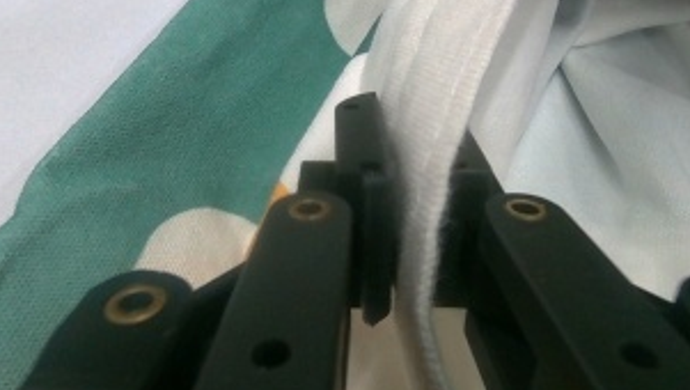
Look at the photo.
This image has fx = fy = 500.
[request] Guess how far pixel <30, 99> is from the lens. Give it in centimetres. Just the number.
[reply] 14.3
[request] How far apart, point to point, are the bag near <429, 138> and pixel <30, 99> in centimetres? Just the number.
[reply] 11.9
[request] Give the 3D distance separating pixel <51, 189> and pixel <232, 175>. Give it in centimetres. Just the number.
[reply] 4.2
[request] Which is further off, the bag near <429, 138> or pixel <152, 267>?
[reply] pixel <152, 267>
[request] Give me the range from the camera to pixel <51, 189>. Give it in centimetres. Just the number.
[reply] 10.5
